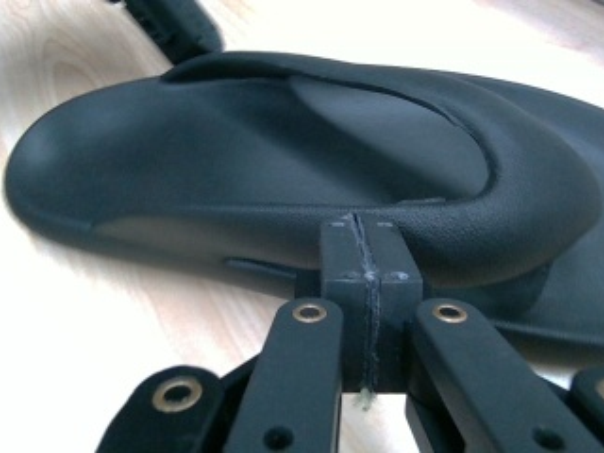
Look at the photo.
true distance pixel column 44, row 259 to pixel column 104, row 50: 14.5cm
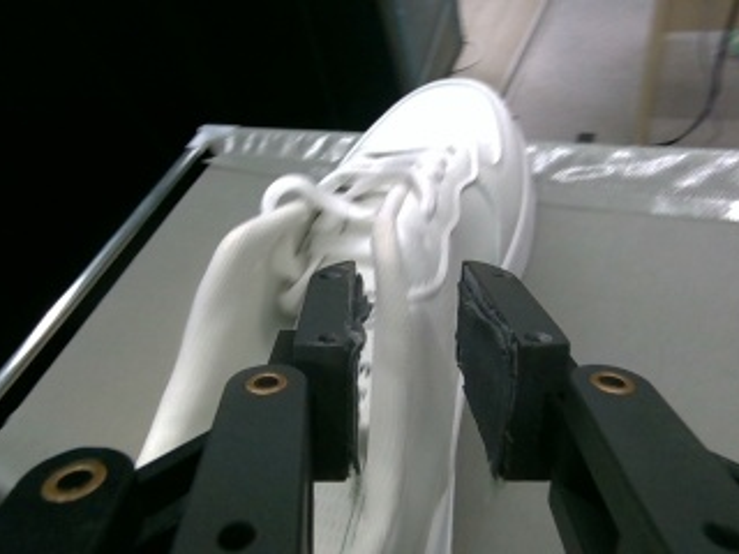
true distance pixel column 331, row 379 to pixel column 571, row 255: 19.0cm
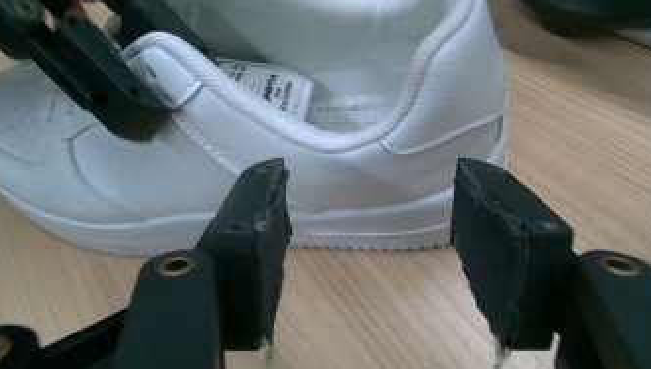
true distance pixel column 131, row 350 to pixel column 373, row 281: 14.3cm
